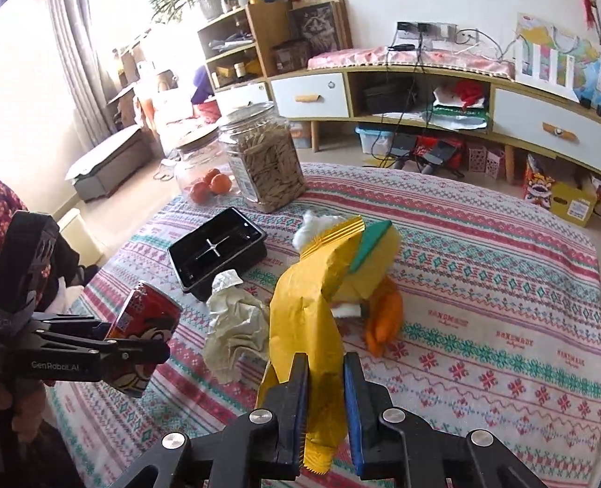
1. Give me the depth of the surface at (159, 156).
2116 millimeters
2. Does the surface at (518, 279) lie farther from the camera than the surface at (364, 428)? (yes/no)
yes
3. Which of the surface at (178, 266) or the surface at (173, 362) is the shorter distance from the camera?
the surface at (173, 362)
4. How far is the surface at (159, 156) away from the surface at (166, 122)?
349 millimeters
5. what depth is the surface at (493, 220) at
315 millimeters
